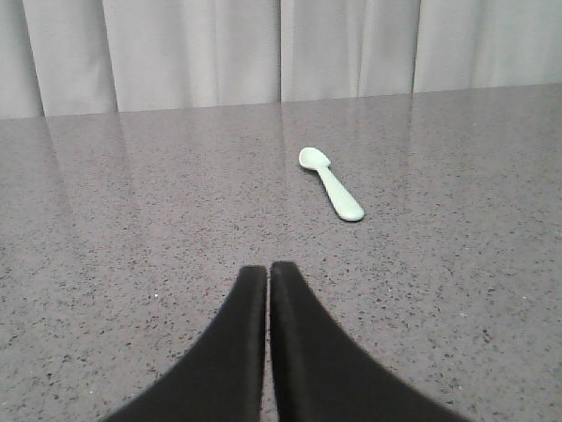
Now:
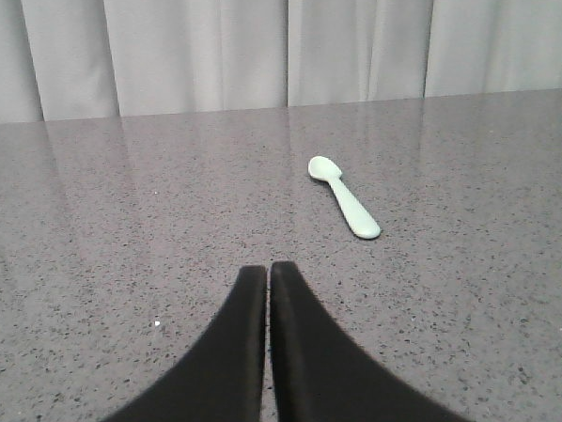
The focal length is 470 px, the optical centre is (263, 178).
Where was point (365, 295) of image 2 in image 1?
[347, 270]
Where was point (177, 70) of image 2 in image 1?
[173, 67]
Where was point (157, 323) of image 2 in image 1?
[156, 296]
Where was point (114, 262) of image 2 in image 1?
[115, 244]
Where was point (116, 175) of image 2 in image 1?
[115, 166]
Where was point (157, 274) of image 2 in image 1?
[155, 254]
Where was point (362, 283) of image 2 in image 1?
[345, 259]
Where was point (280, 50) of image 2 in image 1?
[273, 47]
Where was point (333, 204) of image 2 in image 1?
[321, 191]
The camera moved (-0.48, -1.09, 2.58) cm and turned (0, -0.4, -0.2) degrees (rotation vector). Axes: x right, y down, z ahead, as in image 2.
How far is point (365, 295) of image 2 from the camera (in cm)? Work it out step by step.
In image 1: (347, 270)
Lens distortion: small
With the camera's turn undone = (347, 270) rotated by (0, 0.4, 0.2) degrees = (350, 270)
Parallax in y = 270 - 295 = -25 px
Pixels from centre = 270 - 178 = 92 px
Depth = (focal length * move down - pixels from centre * move ahead) / parallax = (470 * (-1.09) - 92 * 2.58) / (-25) = (-512.3 - 237.36) / (-25) = -749.66 / (-25) = 30.0 cm
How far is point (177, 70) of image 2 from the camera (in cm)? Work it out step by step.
In image 1: (173, 67)
Lens distortion: small
With the camera's turn undone = (173, 67) rotated by (0, 0.4, 0.2) degrees = (177, 67)
Parallax in y = 67 - 70 = -3 px, too small to triangulate
Depth ~ 75.3 cm
